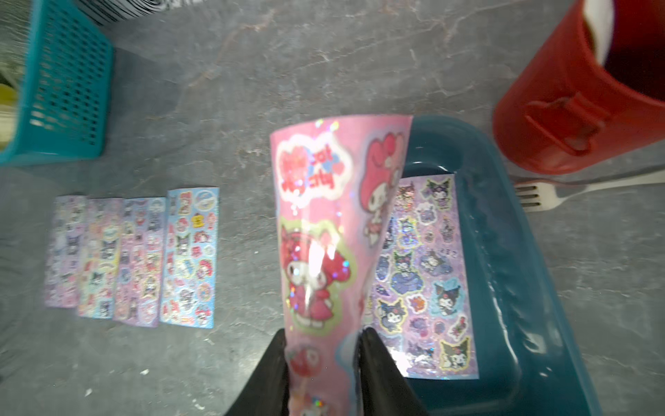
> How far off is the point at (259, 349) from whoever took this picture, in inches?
10.8in.
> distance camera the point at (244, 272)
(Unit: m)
0.289m.
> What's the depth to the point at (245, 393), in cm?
6.2cm.
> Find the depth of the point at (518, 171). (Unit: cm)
21.5cm.
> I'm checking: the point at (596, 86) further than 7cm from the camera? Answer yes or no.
Yes.
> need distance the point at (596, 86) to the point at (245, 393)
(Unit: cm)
19.7cm.
